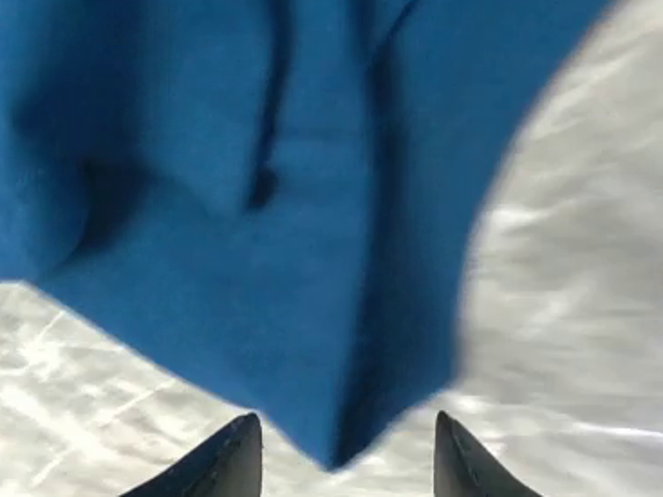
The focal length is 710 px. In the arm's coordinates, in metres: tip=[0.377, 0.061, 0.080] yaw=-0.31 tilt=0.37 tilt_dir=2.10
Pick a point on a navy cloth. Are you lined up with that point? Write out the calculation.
Navy cloth: pixel (224, 131)
Going straight down, the gripper lands at: (415, 283)
Offset right in the image ~ -0.046 m
Offset up in the image ~ 0.043 m
Image right, in the arm's axes = (cos(yaw), sin(yaw)) = (cos(-0.31), sin(-0.31)) = (0.952, -0.305)
Image up, in the arm's axes = (-sin(yaw), cos(yaw)) = (0.305, 0.952)
Move = offset right * image right + offset up * image up = -0.046 * (0.952, -0.305) + 0.043 * (0.305, 0.952) = (-0.031, 0.055) m
Goal = tip + move = (0.377, 0.061) + (-0.031, 0.055) = (0.346, 0.116) m
Distance to move = sqrt((-0.031)**2 + 0.055**2) = 0.063 m
Lined up (within 0.02 m)? 0.063 >= 0.02, so no
